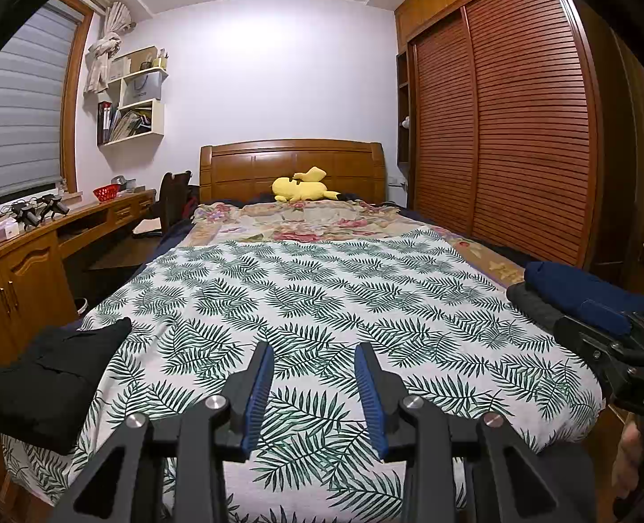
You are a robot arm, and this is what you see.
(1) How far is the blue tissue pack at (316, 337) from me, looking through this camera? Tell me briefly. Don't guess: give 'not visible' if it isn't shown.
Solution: not visible
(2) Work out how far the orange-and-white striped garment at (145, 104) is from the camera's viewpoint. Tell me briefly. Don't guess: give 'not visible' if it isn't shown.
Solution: not visible
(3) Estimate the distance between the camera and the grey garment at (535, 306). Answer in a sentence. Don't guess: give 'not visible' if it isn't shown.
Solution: The picture puts the grey garment at (535, 306) at a depth of 0.50 m.
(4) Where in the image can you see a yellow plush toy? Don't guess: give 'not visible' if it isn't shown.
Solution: (304, 186)
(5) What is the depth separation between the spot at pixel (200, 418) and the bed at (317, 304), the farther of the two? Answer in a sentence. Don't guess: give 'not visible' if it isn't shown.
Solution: Relative to the camera, the bed at (317, 304) is deeper than the spot at pixel (200, 418) by 0.59 m.
